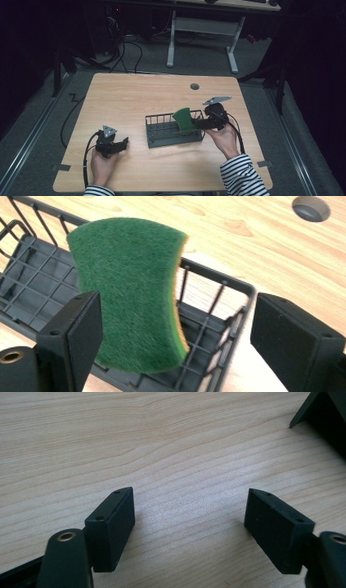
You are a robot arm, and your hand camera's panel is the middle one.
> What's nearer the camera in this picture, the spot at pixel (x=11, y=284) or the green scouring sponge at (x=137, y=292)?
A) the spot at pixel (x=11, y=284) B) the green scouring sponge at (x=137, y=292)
B) the green scouring sponge at (x=137, y=292)
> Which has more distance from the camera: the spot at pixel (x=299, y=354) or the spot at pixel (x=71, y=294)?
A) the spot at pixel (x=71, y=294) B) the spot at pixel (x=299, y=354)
A) the spot at pixel (x=71, y=294)
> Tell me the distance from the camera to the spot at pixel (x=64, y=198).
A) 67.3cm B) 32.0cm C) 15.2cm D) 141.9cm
B) 32.0cm
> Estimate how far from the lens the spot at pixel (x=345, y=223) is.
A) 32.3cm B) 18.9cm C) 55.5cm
A) 32.3cm
